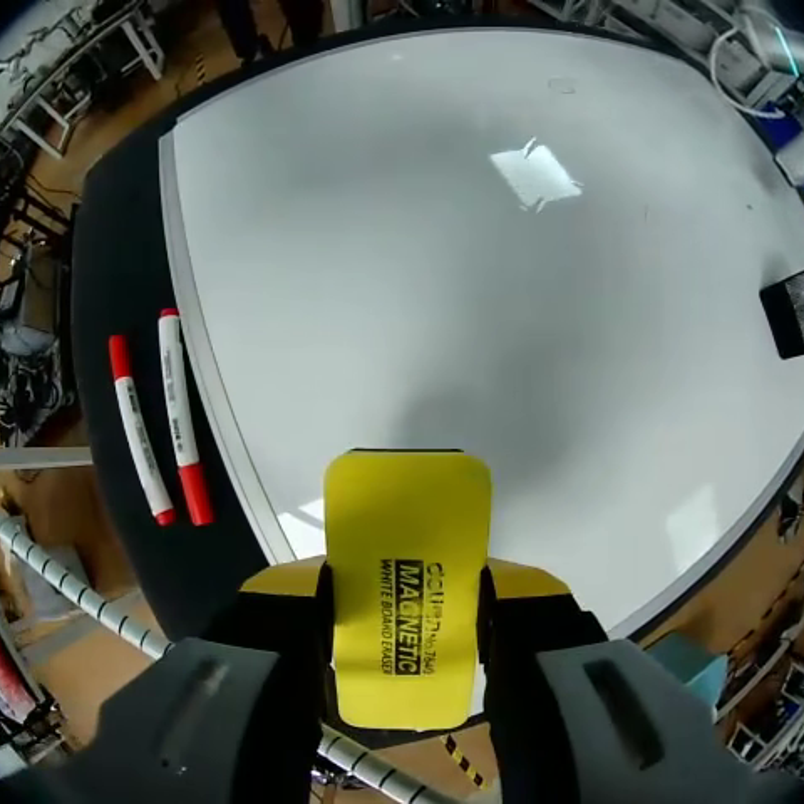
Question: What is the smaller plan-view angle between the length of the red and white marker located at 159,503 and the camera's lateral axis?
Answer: About 65 degrees

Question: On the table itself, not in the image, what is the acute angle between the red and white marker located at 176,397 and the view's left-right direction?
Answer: About 75 degrees

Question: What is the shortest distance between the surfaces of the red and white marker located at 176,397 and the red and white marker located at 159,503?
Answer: About 1.4 cm

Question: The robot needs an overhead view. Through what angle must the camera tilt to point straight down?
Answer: About 6 degrees

